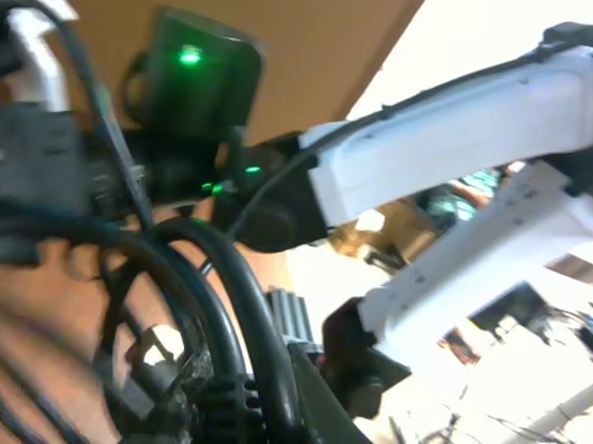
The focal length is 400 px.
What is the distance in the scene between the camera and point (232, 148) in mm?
250

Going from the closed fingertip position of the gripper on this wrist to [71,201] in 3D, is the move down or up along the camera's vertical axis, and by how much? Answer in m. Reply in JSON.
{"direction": "up", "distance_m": 0.043}

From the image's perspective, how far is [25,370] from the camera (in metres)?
0.341

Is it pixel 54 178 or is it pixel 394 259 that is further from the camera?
pixel 394 259

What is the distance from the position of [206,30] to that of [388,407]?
1656 millimetres

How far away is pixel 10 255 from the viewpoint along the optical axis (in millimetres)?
148

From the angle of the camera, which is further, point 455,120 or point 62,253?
point 62,253

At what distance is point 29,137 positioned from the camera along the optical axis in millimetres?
154

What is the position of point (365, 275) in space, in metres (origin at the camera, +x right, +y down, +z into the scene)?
(0.426, 0.340, 2.590)

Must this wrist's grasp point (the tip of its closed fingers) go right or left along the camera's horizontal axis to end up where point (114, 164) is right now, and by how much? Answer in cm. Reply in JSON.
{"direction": "left", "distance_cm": 8.4}

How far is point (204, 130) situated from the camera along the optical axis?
0.240m

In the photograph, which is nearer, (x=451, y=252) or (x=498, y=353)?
(x=451, y=252)

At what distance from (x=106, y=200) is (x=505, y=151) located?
0.807 feet

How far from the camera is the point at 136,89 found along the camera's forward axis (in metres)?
0.226

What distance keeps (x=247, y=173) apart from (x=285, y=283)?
1.341 feet

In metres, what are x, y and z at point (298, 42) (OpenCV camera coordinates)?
(0.002, -0.332, 0.742)

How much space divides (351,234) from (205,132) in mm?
2435

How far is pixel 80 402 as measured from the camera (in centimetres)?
34.9

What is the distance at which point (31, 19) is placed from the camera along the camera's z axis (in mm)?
187

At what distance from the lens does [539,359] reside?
8.093 feet

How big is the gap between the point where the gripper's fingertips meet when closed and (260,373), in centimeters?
2.5

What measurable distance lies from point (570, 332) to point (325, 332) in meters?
1.093

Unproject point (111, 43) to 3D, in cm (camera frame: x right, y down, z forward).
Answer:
(-33.7, -32.6, 70.0)

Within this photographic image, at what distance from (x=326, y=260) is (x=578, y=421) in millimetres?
1429

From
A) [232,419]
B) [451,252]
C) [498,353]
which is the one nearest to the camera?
[232,419]

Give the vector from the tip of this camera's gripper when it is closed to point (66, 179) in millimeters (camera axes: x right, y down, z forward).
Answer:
(-95, -53, 78)

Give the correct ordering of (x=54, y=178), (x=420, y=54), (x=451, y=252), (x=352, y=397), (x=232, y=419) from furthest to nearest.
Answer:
(x=420, y=54)
(x=352, y=397)
(x=451, y=252)
(x=54, y=178)
(x=232, y=419)
